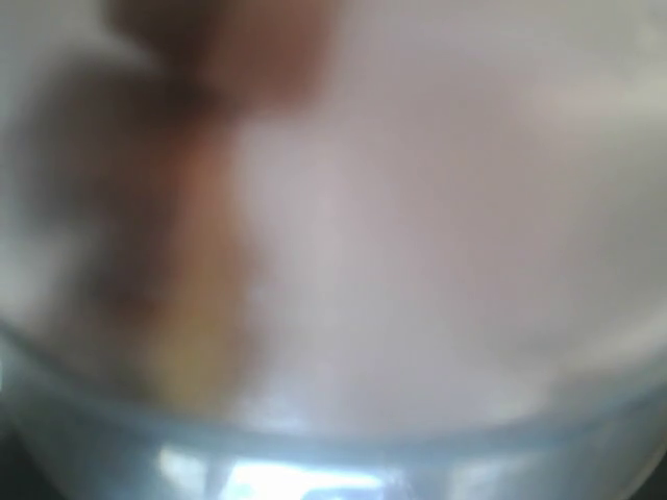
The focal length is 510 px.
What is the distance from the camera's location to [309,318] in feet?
0.517

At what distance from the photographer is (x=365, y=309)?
160 millimetres
